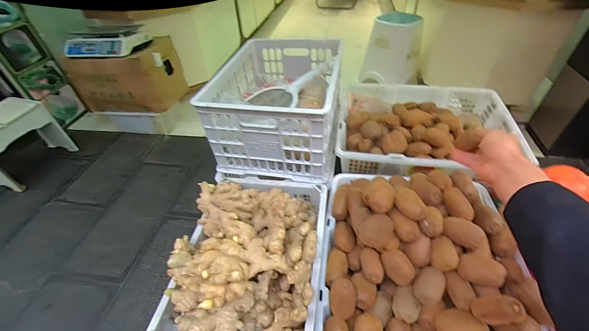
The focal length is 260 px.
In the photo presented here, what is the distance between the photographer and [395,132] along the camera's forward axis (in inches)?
27.29

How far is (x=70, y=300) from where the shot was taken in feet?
2.54

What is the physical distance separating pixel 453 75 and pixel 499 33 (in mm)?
327

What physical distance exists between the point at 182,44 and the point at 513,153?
5.471ft

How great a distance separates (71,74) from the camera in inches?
54.09

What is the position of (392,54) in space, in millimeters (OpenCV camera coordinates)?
(633, -718, 1713)

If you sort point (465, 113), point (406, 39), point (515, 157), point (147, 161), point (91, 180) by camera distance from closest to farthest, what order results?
point (515, 157) < point (465, 113) < point (91, 180) < point (147, 161) < point (406, 39)

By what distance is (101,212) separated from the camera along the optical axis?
39.61 inches

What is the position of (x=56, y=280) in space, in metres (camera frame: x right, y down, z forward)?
(-0.692, 0.334, 0.770)

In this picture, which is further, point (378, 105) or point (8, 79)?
point (8, 79)

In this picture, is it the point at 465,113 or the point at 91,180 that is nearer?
the point at 465,113

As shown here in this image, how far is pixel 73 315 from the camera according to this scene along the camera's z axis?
0.77m

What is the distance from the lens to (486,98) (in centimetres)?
80.1

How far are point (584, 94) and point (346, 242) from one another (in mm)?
1362

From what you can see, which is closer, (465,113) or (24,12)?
(465,113)

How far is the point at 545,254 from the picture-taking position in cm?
28.3

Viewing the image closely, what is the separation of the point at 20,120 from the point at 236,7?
66.88 inches

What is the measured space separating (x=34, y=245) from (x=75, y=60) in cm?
94.9

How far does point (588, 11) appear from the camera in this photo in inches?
44.23

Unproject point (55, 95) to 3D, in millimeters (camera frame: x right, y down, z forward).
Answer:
(-1347, -394, 1489)

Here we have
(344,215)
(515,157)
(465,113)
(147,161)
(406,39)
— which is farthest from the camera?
(406,39)

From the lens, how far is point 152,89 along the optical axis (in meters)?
1.42

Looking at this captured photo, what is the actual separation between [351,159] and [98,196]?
3.294 ft
